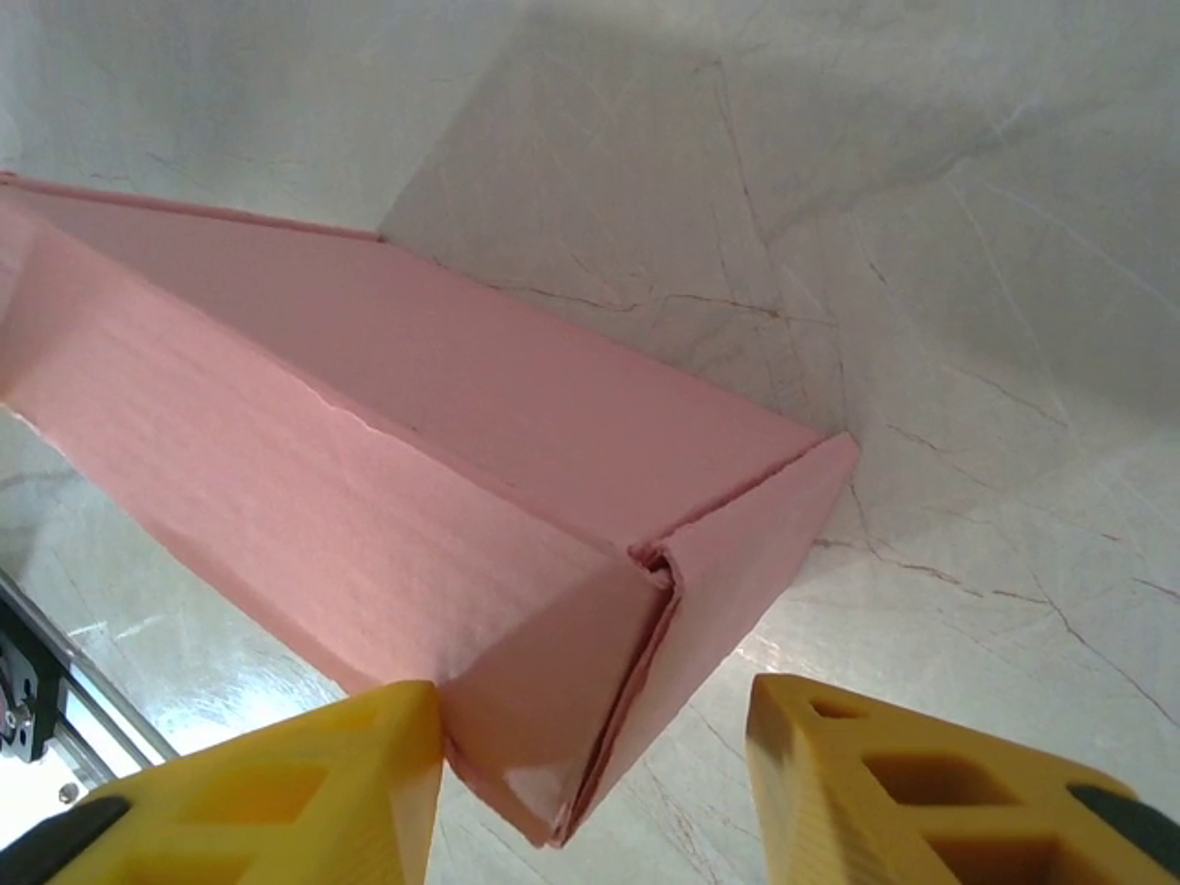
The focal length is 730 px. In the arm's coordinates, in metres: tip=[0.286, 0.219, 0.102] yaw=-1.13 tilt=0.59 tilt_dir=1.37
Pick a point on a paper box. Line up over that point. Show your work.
Paper box: pixel (445, 487)
Where the gripper would land: (593, 718)
Error right in the picture ≈ -0.014 m
Error up in the picture ≈ 0.031 m
Picture right, in the arm's axes = (cos(yaw), sin(yaw)) = (cos(-1.13), sin(-1.13)) = (0.427, -0.904)
Picture up, in the arm's axes = (-sin(yaw), cos(yaw)) = (0.904, 0.427)
Move = error right · picture right + error up · picture up = -0.014 · (0.427, -0.904) + 0.031 · (0.904, 0.427) = (0.022, 0.026) m
Target = tip + move = (0.286, 0.219) + (0.022, 0.026) = (0.308, 0.245) m
Distance to move = √(0.022² + 0.026²) = 0.034 m
Lined up before the move (within 0.02 m)? 0.034 ≥ 0.02, so no
